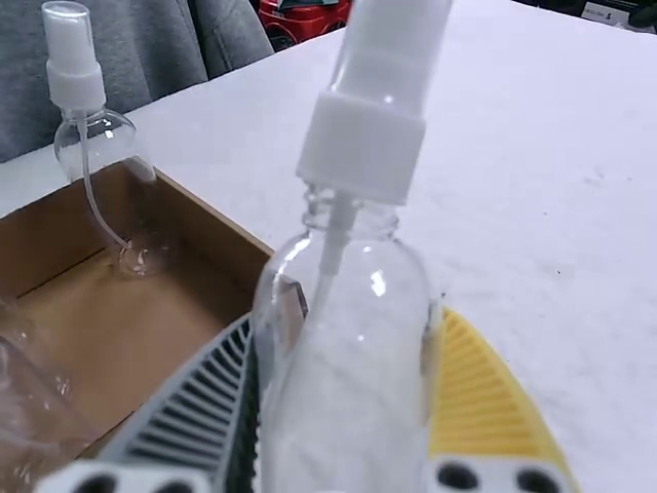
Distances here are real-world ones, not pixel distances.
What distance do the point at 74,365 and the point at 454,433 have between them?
254 mm

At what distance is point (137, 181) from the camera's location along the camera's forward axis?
0.923 ft

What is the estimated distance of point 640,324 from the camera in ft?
0.796

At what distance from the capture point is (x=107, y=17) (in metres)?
0.450

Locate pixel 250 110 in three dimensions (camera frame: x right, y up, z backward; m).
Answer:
(-0.084, 0.145, -0.490)

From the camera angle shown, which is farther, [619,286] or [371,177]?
[619,286]

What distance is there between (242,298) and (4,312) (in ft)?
0.516

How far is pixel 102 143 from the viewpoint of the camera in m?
0.250

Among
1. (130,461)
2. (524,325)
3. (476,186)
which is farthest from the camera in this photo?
(476,186)

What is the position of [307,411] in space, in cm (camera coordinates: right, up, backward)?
(-0.5, -3.7, -10.5)

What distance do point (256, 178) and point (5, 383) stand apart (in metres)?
0.224

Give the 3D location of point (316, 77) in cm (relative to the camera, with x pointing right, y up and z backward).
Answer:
(-1.6, 19.5, -53.2)

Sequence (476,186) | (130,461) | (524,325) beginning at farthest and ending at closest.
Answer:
(476,186)
(524,325)
(130,461)

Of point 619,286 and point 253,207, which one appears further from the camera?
point 253,207

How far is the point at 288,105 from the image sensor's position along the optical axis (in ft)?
1.601

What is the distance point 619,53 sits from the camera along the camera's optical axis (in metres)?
0.486

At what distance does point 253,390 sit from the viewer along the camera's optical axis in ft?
0.339

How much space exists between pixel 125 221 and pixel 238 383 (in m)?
0.226

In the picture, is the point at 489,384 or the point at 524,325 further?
the point at 524,325

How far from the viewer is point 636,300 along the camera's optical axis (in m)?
0.253

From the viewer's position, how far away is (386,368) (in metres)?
0.102
